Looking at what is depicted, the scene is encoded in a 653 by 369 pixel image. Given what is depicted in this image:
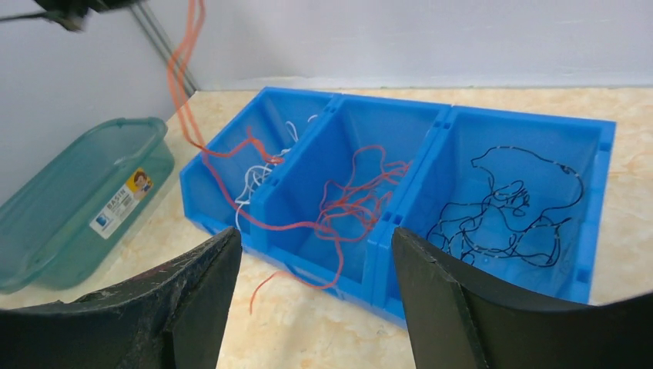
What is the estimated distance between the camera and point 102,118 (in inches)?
28.97

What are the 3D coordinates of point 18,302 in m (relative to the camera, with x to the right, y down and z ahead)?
(-0.508, 0.191, 0.542)

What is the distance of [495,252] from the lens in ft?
1.199

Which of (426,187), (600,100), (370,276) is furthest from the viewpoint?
(600,100)

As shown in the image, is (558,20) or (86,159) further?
(86,159)

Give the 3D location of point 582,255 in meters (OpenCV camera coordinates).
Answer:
(0.186, 0.050, 0.239)

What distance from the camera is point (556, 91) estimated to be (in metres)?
0.515

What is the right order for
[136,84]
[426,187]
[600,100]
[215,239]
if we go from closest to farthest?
[215,239], [426,187], [600,100], [136,84]

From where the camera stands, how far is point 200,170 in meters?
0.470

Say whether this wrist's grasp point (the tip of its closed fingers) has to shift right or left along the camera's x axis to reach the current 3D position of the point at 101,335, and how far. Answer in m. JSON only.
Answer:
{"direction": "left", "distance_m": 0.034}

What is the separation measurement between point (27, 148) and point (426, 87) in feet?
2.518

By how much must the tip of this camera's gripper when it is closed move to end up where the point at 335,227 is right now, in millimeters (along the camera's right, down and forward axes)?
(16, 36, 308)

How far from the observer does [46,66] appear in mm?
636

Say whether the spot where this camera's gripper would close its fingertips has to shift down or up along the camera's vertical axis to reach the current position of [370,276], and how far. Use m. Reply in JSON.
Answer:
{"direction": "down", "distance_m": 0.063}

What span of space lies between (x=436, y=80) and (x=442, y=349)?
0.615m

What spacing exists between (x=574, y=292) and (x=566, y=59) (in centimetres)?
44.5

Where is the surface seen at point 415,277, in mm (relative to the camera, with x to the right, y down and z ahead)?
(30, 31, 114)

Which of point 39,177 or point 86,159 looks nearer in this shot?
point 39,177

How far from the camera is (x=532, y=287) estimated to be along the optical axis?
33.1cm

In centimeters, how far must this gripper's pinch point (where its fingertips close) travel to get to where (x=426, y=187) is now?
21.8

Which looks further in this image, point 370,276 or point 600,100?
point 600,100

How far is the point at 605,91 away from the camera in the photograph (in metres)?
0.485

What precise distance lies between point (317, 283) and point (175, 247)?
0.902 feet

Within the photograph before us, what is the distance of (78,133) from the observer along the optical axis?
69.8 centimetres

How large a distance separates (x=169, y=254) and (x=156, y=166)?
7.53 inches

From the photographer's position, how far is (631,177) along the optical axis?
1.267 feet

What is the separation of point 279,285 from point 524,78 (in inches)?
20.40
